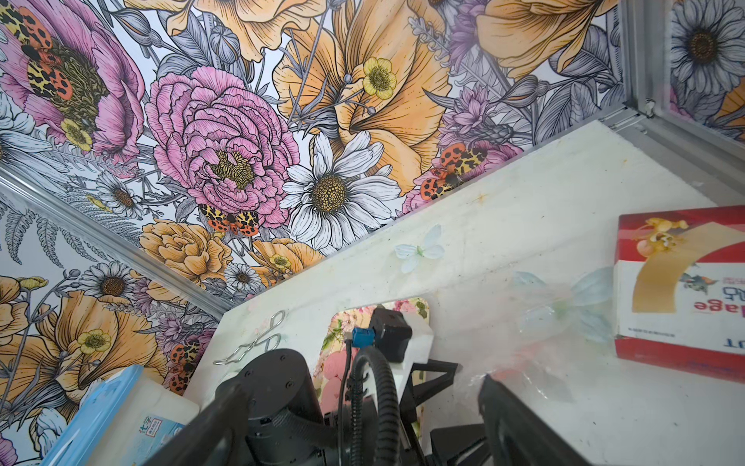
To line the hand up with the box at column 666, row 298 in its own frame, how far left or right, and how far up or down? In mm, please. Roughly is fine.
252 millimeters right / 49 millimeters down
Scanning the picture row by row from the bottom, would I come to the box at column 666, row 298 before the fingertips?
no
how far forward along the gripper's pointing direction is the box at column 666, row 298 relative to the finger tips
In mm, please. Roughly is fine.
117 millimeters
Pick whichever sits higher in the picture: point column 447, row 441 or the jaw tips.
the jaw tips
